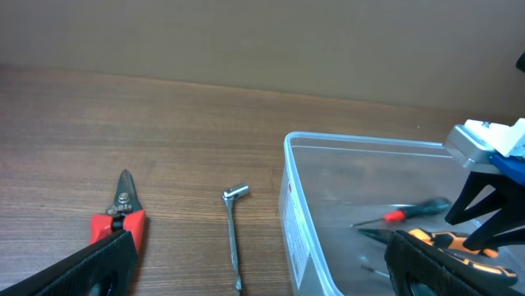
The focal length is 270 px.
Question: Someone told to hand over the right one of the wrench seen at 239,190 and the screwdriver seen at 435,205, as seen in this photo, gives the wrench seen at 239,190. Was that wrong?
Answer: yes

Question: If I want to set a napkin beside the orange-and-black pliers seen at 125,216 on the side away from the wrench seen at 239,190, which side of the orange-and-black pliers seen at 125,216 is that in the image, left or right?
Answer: left

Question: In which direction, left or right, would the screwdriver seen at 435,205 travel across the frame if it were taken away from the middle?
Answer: right

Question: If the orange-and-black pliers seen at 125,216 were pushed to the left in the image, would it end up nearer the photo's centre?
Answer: no

